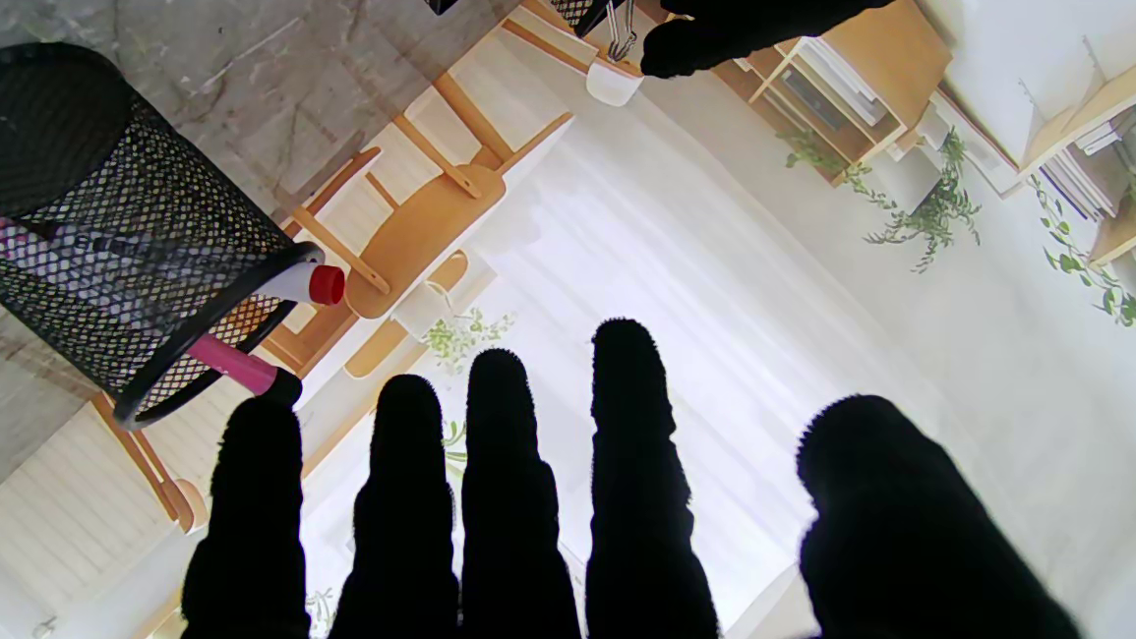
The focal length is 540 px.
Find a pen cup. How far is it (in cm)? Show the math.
Position in the image: (89, 226)
Edges: (13, 315), (181, 135)
Span in pixels = √((181 - 13)² + (315 - 135)²) = 246 px
True span ≈ 7.8 cm
Depth = focal length × true span / span in pixels = 540 × 7.8 / 246 = 17.1 cm
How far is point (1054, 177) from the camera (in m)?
0.606
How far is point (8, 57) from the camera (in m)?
0.151
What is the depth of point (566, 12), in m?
0.256
